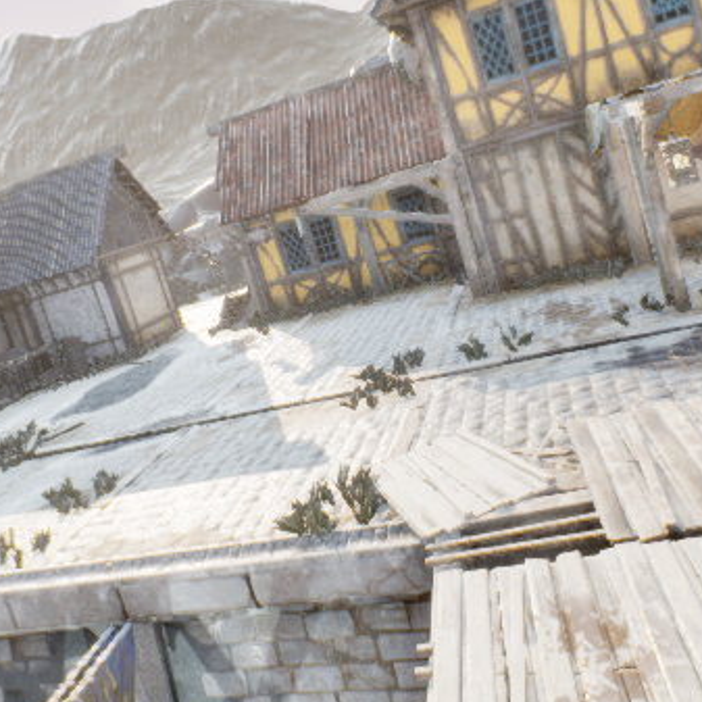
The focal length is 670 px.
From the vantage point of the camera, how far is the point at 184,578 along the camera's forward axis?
21.6 ft

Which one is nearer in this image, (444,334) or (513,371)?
(513,371)

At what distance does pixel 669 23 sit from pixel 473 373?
7.49 metres

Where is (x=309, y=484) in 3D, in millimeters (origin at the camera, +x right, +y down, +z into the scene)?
(-487, 1443, 7766)

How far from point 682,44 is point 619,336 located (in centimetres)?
617

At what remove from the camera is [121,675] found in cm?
633

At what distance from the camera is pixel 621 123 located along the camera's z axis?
940 cm

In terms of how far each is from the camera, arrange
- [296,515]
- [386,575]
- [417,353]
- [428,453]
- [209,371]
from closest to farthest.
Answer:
[386,575] → [296,515] → [428,453] → [417,353] → [209,371]

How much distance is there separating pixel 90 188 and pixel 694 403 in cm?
1772

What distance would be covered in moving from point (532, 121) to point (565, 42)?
1525 mm

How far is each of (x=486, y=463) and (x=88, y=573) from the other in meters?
4.26

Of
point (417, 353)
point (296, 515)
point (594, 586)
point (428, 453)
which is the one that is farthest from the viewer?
point (417, 353)

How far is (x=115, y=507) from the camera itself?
8.81m

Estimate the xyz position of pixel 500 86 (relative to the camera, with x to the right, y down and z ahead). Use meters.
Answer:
(2.87, -5.12, 12.35)

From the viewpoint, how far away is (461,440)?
748 cm

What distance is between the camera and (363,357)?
39.8ft

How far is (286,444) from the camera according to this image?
360 inches

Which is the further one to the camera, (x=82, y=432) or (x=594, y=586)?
(x=82, y=432)

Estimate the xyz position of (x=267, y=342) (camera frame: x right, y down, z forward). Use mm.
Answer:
(-2000, -282, 15826)

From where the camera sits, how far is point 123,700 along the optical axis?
635cm

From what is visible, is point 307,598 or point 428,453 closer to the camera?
point 307,598

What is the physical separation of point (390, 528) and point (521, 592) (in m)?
1.82

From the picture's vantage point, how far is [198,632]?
274 inches
